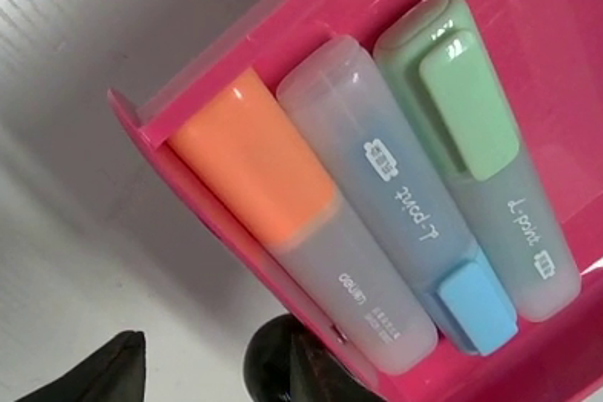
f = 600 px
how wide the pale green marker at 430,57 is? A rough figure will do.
It measures about 2 cm.

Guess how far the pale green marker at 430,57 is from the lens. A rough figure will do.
Approximately 13 cm.

